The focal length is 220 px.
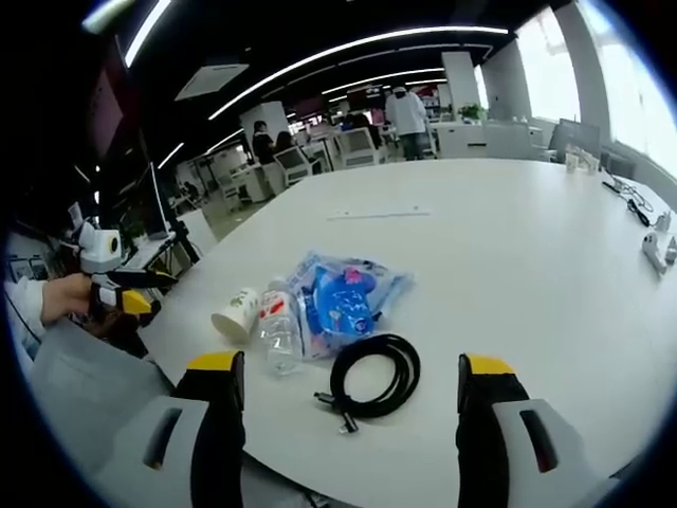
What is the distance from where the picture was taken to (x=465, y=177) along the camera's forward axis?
2.231 feet

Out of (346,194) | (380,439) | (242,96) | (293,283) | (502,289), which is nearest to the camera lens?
(380,439)

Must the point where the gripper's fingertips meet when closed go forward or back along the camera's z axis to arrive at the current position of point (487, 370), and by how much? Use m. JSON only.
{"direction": "back", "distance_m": 0.057}

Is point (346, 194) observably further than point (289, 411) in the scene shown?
Yes

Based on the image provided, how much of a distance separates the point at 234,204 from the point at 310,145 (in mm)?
2293

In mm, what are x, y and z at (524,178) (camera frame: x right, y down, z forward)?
(637, -287, 585)

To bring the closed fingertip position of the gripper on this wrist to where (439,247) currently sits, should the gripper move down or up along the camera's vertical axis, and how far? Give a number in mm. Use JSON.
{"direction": "up", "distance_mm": 74}

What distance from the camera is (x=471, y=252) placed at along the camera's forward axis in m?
0.364

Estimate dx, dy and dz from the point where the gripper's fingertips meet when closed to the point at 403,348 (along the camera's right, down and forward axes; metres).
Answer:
(0.054, 0.055, 0.118)

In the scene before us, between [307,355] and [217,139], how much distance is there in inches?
259.61

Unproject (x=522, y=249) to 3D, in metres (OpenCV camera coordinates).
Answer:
(0.326, -0.015, 0.327)

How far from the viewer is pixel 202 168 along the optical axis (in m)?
4.727

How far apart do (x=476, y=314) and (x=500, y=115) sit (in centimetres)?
563.6

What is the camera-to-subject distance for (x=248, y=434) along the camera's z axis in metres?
0.187

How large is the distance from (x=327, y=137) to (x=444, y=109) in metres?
3.458

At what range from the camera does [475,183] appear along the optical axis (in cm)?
61.6

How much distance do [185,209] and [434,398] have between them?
6331 mm

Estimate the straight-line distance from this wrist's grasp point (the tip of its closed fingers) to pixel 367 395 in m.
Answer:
0.132

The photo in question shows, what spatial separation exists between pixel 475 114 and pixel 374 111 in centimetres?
156.7

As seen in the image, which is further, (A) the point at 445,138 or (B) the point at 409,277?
(A) the point at 445,138

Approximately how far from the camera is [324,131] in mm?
3303

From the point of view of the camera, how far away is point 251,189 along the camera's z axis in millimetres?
4167

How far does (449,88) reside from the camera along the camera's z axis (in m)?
3.846

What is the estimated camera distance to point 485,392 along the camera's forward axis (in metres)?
0.058

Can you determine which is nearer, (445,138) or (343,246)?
(343,246)

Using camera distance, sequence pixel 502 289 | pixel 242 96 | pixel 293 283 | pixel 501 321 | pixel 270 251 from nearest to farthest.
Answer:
pixel 501 321 → pixel 502 289 → pixel 293 283 → pixel 270 251 → pixel 242 96

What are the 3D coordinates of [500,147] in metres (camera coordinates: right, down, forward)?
(1.300, -0.938, 1.405)
